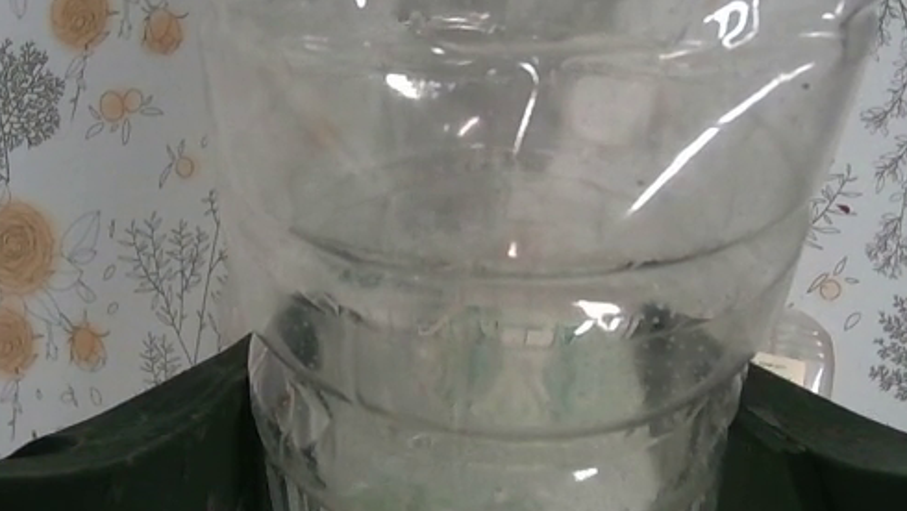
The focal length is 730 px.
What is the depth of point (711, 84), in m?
0.272
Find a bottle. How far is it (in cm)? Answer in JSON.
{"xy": [537, 24], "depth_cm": 27.8}
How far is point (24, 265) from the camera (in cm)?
31.6
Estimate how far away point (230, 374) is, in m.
0.104
